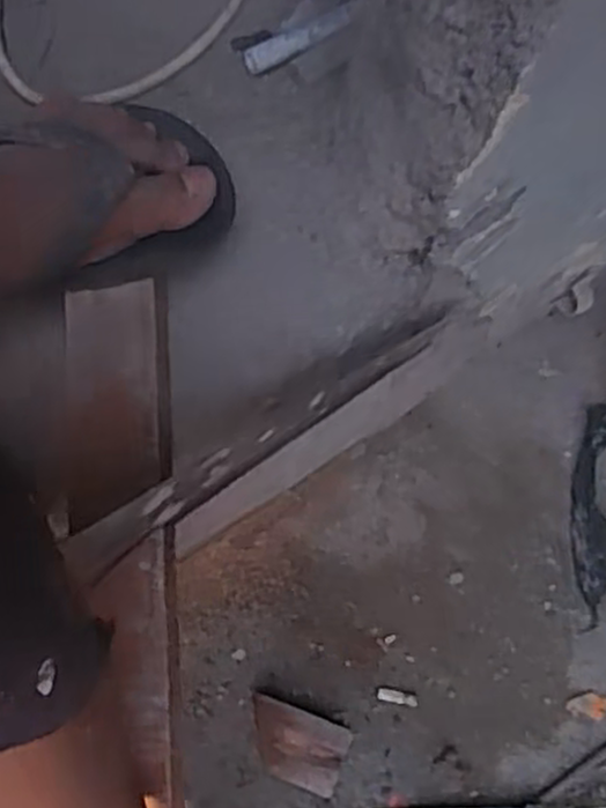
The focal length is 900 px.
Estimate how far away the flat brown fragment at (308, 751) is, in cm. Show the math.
Edges: (251, 702), (351, 745)
Physical size ≈ 8.4 cm
Size in the image = √((351 - 251)² + (745 - 702)²) = 109 px
Distance = focal length × physical size / size in the image = 900 × 8.4 / 109 = 69.4 cm
